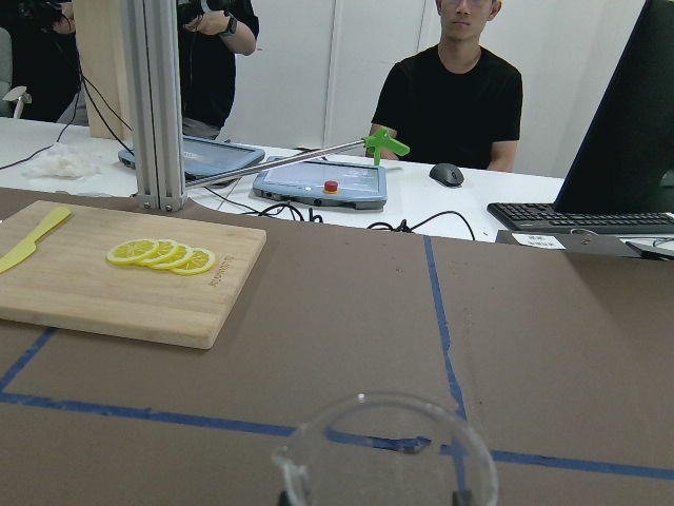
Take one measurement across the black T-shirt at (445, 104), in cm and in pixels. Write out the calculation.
True size ≈ 46.4 cm
Opposite edges: (379, 98), (520, 112)
Apparent size = √((520 - 379)² + (112 - 98)²) = 142 px
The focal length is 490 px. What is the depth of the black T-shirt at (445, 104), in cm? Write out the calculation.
Distance = focal length · true size / apparent size = 490 · 46.4 / 142 = 160.1 cm
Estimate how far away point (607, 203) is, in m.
0.795
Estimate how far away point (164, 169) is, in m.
0.689
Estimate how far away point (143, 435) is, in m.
0.383
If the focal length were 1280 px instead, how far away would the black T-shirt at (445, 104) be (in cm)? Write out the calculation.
Distance = focal length · true size / apparent size = 1280 · 46.4 / 142 = 418.3 cm
